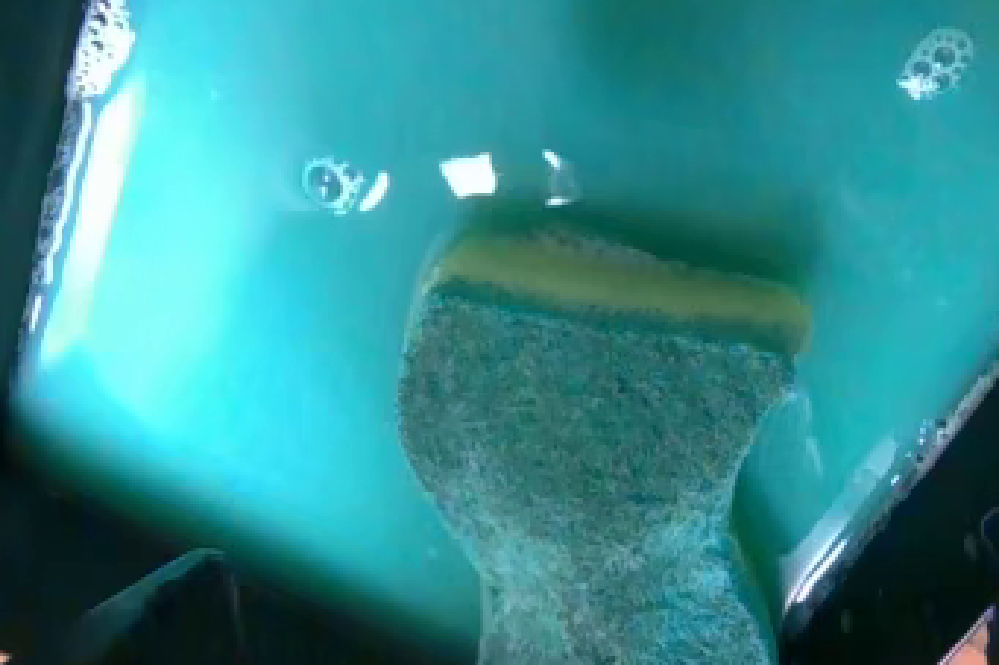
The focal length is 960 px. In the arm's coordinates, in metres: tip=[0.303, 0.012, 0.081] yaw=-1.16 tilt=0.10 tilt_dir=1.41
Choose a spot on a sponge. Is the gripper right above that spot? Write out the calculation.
Sponge: at (599, 358)
Spot straight below the gripper: (645, 329)
Offset right in the picture ≈ -0.007 m
Offset up in the picture ≈ -0.006 m
Picture right, in the arm's axes = (cos(yaw), sin(yaw)) = (cos(-1.16), sin(-1.16)) = (0.399, -0.917)
Picture up, in the arm's axes = (-sin(yaw), cos(yaw)) = (0.917, 0.399)
Move = offset right · picture right + offset up · picture up = -0.007 · (0.399, -0.917) + (-0.006) · (0.917, 0.399) = (-0.008, 0.004) m
New position = tip + move = (0.303, 0.012) + (-0.008, 0.004) = (0.295, 0.016) m
Distance to move = √((-0.008)² + 0.004²) = 0.009 m
Lined up (within 0.02 m)? 0.009 < 0.02, so yes
